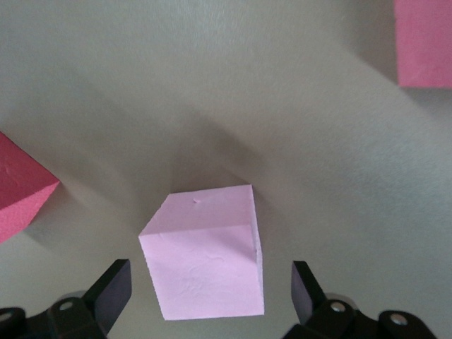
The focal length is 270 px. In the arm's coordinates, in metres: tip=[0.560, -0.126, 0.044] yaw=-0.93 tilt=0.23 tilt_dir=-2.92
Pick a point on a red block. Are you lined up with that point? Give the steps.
Red block: pixel (18, 194)
Going straight down, the gripper lands at: (211, 275)
Gap right in the image: about -0.131 m
Gap up in the image: about 0.043 m
Image right, in the arm's axes = (cos(yaw), sin(yaw)) = (cos(-0.93), sin(-0.93)) = (0.598, -0.802)
Image up, in the arm's axes = (-sin(yaw), cos(yaw)) = (0.802, 0.598)
Move = gap right * image right + gap up * image up = -0.131 * (0.598, -0.802) + 0.043 * (0.802, 0.598) = (-0.044, 0.131) m
New position = tip + move = (0.560, -0.126) + (-0.044, 0.131) = (0.516, 0.005) m
Length of the move = sqrt((-0.044)^2 + 0.131^2) = 0.138 m
Lined up (within 0.02 m)? 0.138 >= 0.02, so no
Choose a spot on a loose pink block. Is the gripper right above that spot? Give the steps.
Loose pink block: pixel (205, 258)
Going straight down, the gripper lands at: (211, 275)
Gap right in the image: about -0.001 m
Gap up in the image: about 0.018 m
Image right, in the arm's axes = (cos(yaw), sin(yaw)) = (cos(-0.93), sin(-0.93)) = (0.598, -0.802)
Image up, in the arm's axes = (-sin(yaw), cos(yaw)) = (0.802, 0.598)
Move = gap right * image right + gap up * image up = -0.001 * (0.598, -0.802) + 0.018 * (0.802, 0.598) = (0.014, 0.012) m
New position = tip + move = (0.560, -0.126) + (0.014, 0.012) = (0.574, -0.114) m
Length of the move = sqrt(0.014^2 + 0.012^2) = 0.018 m
Lined up (within 0.02 m)? 0.018 < 0.02, so yes
